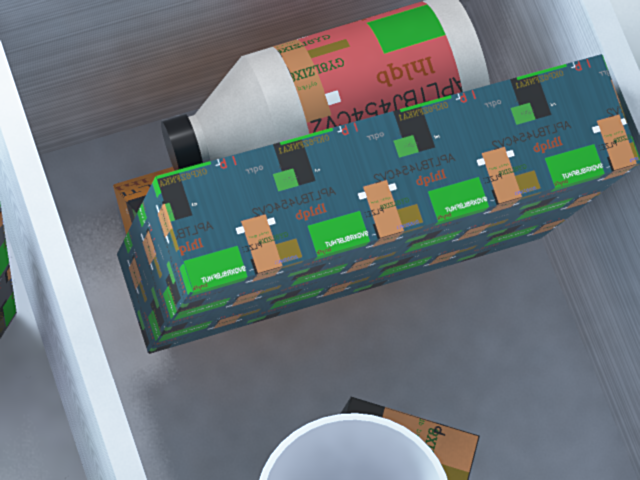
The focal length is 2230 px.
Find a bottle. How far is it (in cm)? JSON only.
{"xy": [333, 81], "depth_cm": 112.5}
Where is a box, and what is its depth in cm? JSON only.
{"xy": [371, 202], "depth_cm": 101.4}
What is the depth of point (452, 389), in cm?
124.3
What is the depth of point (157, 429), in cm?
122.1
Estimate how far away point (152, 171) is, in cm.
127.1
